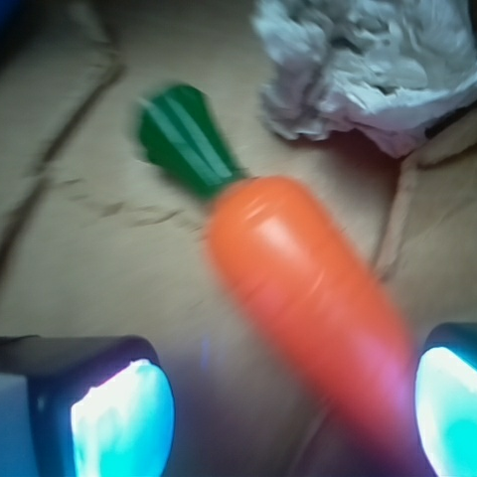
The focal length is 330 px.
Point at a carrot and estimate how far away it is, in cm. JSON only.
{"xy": [301, 292], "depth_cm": 6.7}
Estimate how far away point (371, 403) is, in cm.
6.5
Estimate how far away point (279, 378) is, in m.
0.088
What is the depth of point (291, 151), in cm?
9.6
